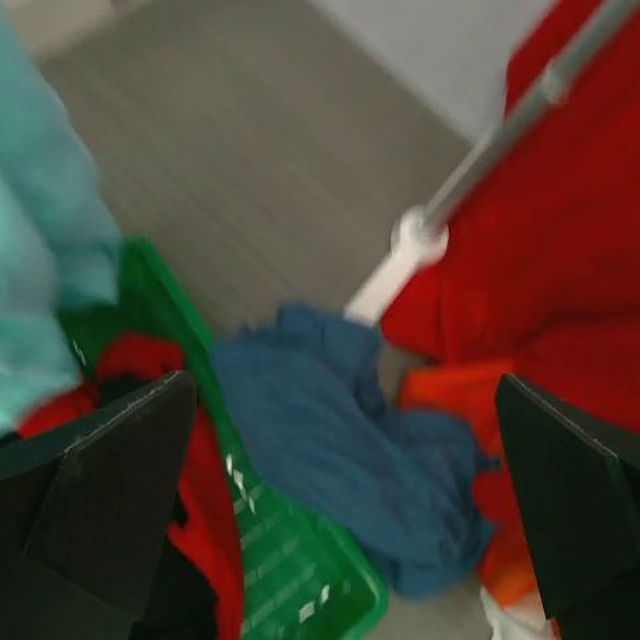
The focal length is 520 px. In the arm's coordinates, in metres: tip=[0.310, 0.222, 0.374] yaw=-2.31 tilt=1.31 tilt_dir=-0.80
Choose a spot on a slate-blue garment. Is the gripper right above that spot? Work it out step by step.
Slate-blue garment: at (351, 427)
Where the gripper would land: (255, 499)
Error right in the image: about 0.062 m
Error up in the image: about 0.046 m
Image right, in the arm's axes = (cos(yaw), sin(yaw)) = (cos(-2.31), sin(-2.31)) = (-0.674, -0.739)
Image up, in the arm's axes = (-sin(yaw), cos(yaw)) = (0.739, -0.674)
Move = error right * image right + error up * image up = 0.062 * (-0.674, -0.739) + 0.046 * (0.739, -0.674) = (-0.008, -0.077) m
Goal = tip + move = (0.310, 0.222) + (-0.008, -0.077) = (0.302, 0.145) m
Length of the move = sqrt((-0.008)^2 + (-0.077)^2) = 0.077 m
Lined up (within 0.02 m)? 0.077 >= 0.02, so no
